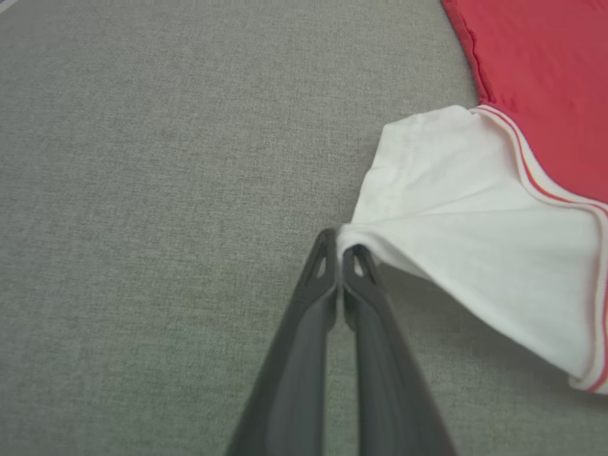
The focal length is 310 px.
(1) Give the depth of the spot at pixel 103,368 relative to the camera.
(A) 0.060 m
(B) 0.029 m
(C) 0.259 m
(D) 0.124 m
Solution: D
(2) In this photo, does the spot at pixel 479,80 lie less than 0.28 m from the point the shot was taken from?
(A) Yes
(B) No
Solution: A
(3) What's the range from the camera to the spot at pixel 552,97?
(A) 0.192 m
(B) 0.094 m
Solution: A
(4) closer to camera: the spot at pixel 463,143 or the spot at pixel 218,310?
(A) the spot at pixel 463,143
(B) the spot at pixel 218,310
Solution: B
(5) Checking: how far is the spot at pixel 103,368 from the spot at pixel 119,38?
(A) 0.075 m
(B) 0.148 m
(C) 0.105 m
(D) 0.208 m
Solution: D
